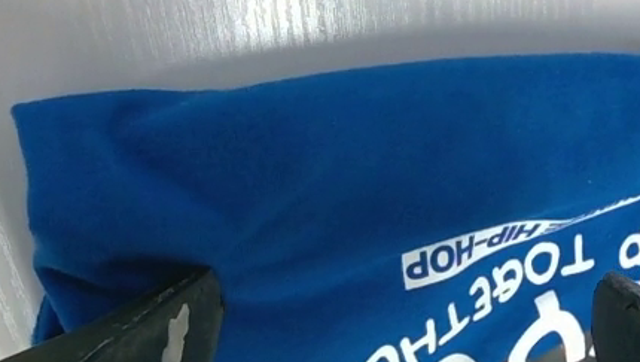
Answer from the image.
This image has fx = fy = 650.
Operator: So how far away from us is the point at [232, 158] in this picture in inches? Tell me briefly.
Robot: The point at [232, 158] lies at roughly 5.3 inches from the camera.
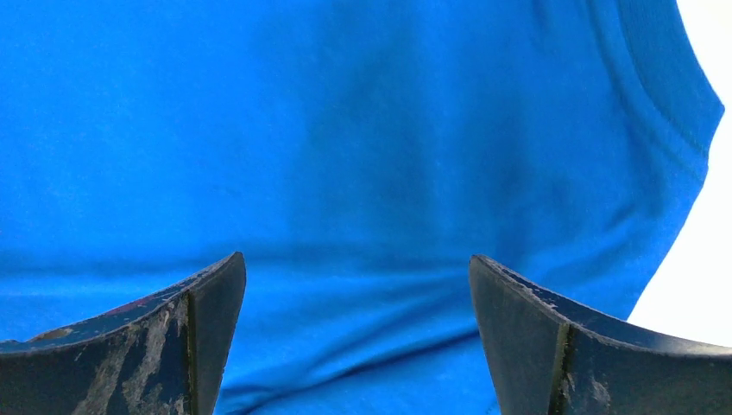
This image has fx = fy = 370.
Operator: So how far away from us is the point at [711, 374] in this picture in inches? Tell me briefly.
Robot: The point at [711, 374] lies at roughly 1.9 inches from the camera.
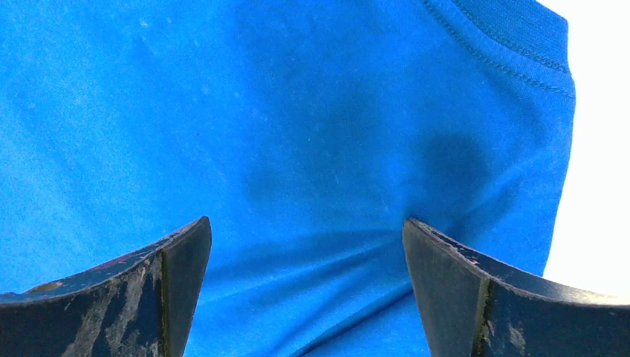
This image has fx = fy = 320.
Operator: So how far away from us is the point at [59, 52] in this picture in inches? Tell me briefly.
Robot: The point at [59, 52] lies at roughly 6.8 inches from the camera.
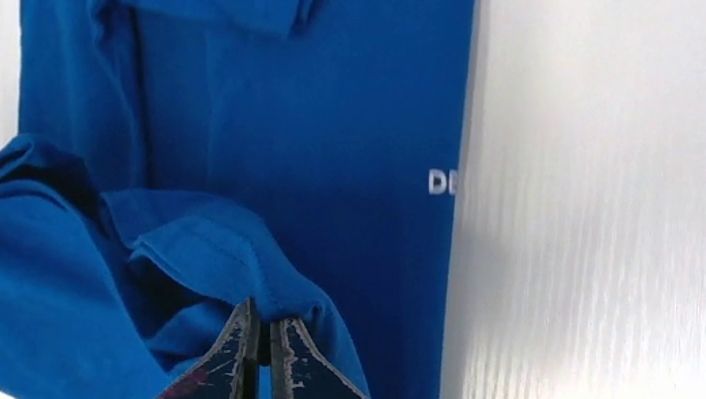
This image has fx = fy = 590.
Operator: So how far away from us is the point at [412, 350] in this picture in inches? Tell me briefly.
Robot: The point at [412, 350] lies at roughly 8.7 inches from the camera.
